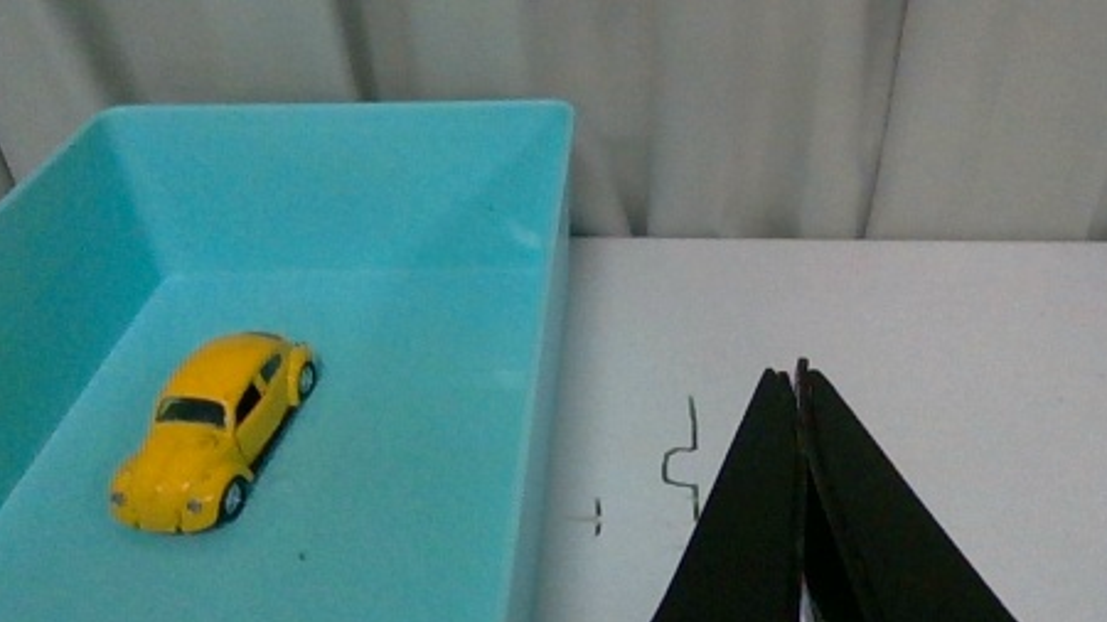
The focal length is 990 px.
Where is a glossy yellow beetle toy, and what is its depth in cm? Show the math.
Position in the image: (239, 387)
Edge pixels: (154, 530), (269, 335)
Span in pixels = √((269 - 154)² + (530 - 335)²) = 226 px
True span ≈ 9.0 cm
Distance = focal length × true span / span in pixels = 990 × 9.0 / 226 = 39.4 cm
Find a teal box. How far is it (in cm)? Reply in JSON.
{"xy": [170, 266], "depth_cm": 53.0}
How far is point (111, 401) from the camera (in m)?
0.456
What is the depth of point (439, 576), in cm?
37.8
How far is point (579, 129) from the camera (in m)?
0.546
